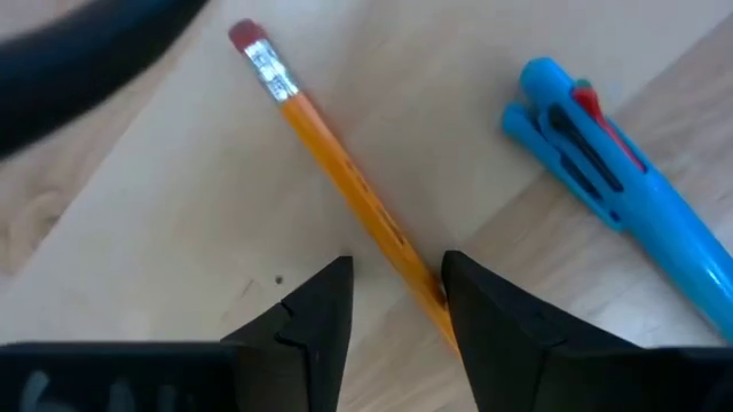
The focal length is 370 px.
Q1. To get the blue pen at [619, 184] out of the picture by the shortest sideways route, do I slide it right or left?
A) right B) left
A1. A) right

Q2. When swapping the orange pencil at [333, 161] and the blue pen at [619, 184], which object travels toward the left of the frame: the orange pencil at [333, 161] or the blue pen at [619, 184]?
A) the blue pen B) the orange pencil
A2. A) the blue pen

